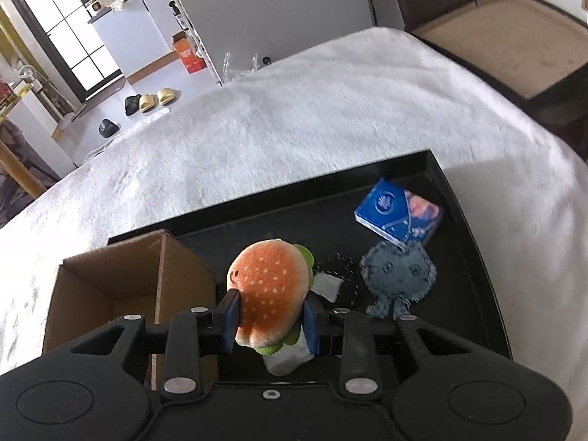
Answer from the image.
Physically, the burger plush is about 0.05m in length.
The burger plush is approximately 0.04m in width.
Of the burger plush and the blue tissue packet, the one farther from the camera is the blue tissue packet.
